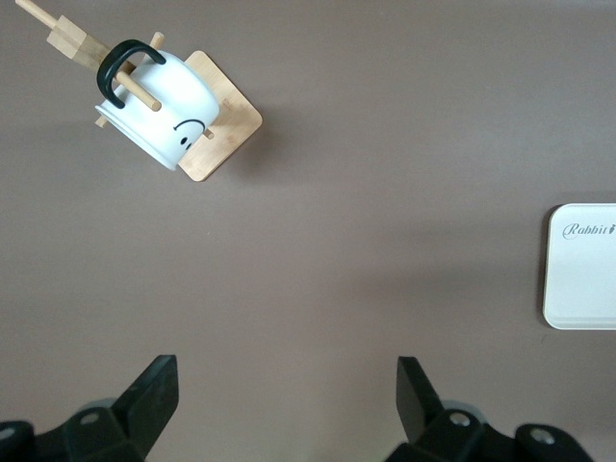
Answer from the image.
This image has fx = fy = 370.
Right or left: which way to slide the gripper toward the white cup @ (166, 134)?
left
The white cup — how far ahead of the fingertips along the approach axis? A rough figure will do. Say it as you would aloud.
two hundred eight millimetres
Looking through the gripper camera, what's the vertical distance between the gripper's aim line and the white cup? A rough figure will do. Say it as you would aloud.
one hundred forty-two millimetres up
